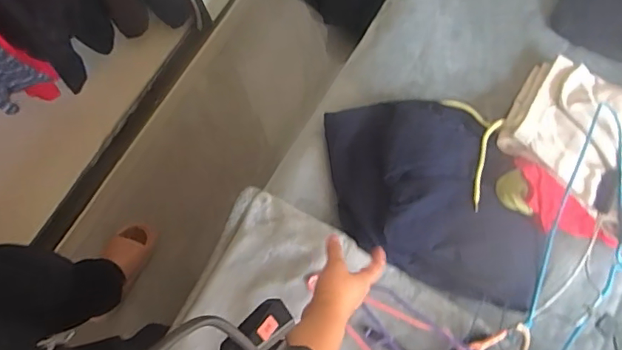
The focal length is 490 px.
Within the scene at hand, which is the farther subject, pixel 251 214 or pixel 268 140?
pixel 268 140

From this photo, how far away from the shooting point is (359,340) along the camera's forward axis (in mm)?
690

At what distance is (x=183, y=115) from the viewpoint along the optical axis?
141.4 centimetres

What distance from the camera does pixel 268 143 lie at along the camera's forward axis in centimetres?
140.5

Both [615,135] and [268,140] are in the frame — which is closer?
[615,135]

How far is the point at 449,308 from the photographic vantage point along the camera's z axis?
0.737 meters

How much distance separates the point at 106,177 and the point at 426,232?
910 mm

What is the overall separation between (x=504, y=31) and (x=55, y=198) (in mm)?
1106

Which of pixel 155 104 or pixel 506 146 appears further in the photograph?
pixel 155 104

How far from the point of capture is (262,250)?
75.7cm

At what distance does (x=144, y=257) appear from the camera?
1.243m

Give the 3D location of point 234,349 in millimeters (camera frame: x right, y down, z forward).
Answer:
(-63, 144, 405)

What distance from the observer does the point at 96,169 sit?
1286mm

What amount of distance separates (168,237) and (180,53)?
1.609ft

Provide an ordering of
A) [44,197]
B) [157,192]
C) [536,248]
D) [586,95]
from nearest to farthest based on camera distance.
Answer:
[536,248], [586,95], [44,197], [157,192]

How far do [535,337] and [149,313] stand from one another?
90.5 cm

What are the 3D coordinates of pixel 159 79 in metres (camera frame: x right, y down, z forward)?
(-0.388, -0.243, 1.285)

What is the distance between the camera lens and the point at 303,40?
1419mm

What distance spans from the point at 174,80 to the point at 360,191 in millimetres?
726

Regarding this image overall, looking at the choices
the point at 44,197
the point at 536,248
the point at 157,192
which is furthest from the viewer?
the point at 157,192

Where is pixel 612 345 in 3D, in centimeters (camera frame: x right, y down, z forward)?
(45.8, 25.9, 73.4)

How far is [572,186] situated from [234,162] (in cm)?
90.4

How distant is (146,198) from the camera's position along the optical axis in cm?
138.9
